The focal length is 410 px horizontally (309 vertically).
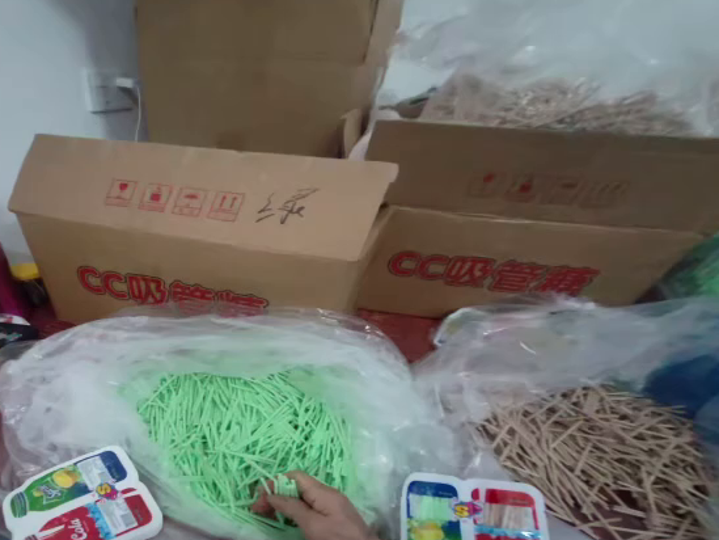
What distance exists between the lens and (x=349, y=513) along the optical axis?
31.3 cm

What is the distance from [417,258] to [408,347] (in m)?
0.199

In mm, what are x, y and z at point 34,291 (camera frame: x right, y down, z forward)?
(-583, 30, 641)

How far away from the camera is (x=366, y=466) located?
0.404 metres

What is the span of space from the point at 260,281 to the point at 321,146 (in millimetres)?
503

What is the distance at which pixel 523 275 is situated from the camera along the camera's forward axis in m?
0.807

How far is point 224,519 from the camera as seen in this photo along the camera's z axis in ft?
1.057

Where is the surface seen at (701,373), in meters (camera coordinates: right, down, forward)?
(0.405, 0.180, 0.633)

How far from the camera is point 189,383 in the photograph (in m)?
0.456

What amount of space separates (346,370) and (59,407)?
1.072 ft

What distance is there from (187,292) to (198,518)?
0.361 m

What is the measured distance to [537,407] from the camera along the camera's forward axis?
1.837ft

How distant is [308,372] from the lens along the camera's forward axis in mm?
506

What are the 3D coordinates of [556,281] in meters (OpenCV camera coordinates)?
(0.303, 0.038, 0.818)

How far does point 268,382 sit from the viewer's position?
19.38 inches

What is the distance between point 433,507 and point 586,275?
58.0 cm

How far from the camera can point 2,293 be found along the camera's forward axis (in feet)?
1.836
